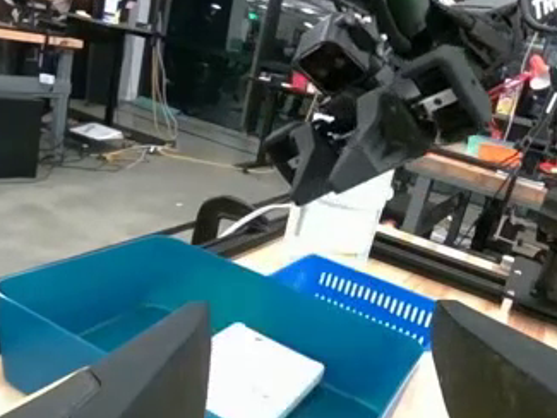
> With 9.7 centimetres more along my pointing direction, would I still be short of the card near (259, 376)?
yep
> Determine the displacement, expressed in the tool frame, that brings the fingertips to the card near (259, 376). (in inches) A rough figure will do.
1 to the left, 7 down and 9 forward
